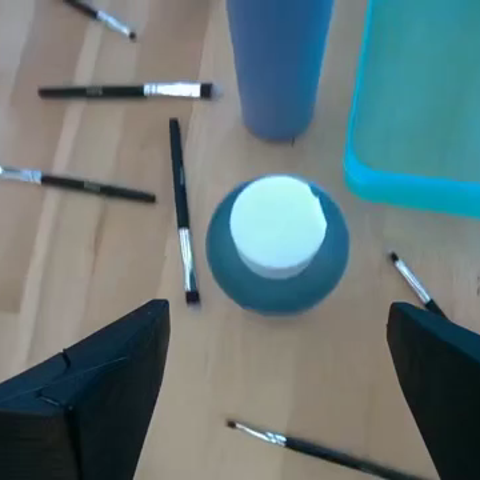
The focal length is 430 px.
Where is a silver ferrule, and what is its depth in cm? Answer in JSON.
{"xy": [182, 88], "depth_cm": 30.8}
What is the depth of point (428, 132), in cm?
29.0
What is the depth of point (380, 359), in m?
0.265
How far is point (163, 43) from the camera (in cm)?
32.2
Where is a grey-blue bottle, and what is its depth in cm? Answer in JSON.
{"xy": [279, 27], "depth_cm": 18.4}
